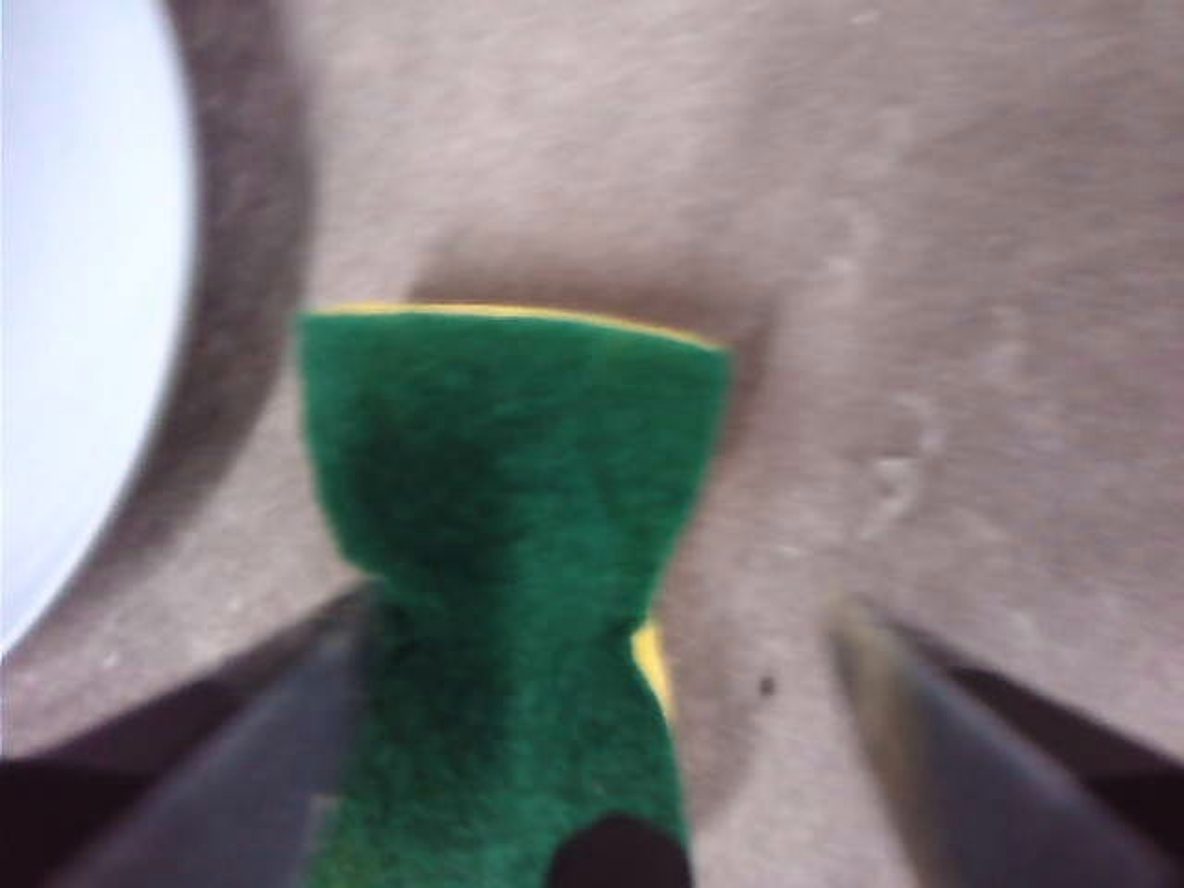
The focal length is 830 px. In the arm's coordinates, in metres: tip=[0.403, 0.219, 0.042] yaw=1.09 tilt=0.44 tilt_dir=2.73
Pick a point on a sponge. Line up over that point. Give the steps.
Sponge: pixel (509, 502)
Going straight down, the gripper lands at: (606, 602)
Gap right in the picture ≈ -0.015 m
Gap up in the picture ≈ 0.016 m
Picture right, in the arm's axes = (cos(yaw), sin(yaw)) = (cos(1.09), sin(1.09)) = (0.462, 0.887)
Picture up, in the arm's axes = (-sin(yaw), cos(yaw)) = (-0.887, 0.462)
Move = gap right × picture right + gap up × picture up = -0.015 × (0.462, 0.887) + 0.016 × (-0.887, 0.462) = (-0.021, -0.006) m
Target = tip + move = (0.403, 0.219) + (-0.021, -0.006) = (0.382, 0.213) m
Distance to move = √((-0.021)² + (-0.006)²) = 0.022 m
Lined up before moving (within 0.02 m)? 0.022 ≥ 0.02, so no
